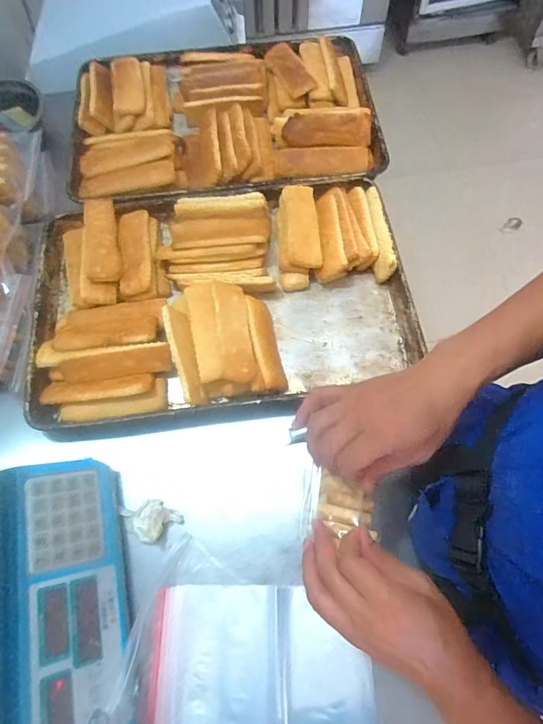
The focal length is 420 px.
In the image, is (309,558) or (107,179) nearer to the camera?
(309,558)

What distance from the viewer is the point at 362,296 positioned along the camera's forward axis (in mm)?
723

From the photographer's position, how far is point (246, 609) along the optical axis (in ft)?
1.817

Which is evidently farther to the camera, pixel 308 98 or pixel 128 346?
pixel 308 98

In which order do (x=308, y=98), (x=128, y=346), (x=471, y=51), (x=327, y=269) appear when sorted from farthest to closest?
(x=471, y=51), (x=308, y=98), (x=327, y=269), (x=128, y=346)

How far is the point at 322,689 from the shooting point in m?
0.519

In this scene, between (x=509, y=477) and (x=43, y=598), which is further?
(x=43, y=598)

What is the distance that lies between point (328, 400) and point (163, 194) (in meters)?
0.575

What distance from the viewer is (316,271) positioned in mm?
731

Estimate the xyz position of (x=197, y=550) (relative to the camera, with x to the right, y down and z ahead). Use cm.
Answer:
(-10.1, 26.0, 58.1)

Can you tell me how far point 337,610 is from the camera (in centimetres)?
35.9

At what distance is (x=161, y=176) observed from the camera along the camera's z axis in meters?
0.779

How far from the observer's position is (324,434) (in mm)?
397

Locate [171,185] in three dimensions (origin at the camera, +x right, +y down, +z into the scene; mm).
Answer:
(-186, -330, 787)

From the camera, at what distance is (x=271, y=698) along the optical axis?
0.513 m

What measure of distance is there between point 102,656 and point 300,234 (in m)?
0.648

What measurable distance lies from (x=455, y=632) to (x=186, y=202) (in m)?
0.725

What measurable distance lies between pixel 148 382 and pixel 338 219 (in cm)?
41.7

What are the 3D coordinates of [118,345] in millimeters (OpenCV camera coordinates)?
(-230, -25, 634)

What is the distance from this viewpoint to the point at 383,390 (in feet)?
1.274

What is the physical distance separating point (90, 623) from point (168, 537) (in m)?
0.129

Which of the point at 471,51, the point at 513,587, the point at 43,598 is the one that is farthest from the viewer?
the point at 471,51

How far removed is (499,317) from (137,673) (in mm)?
571
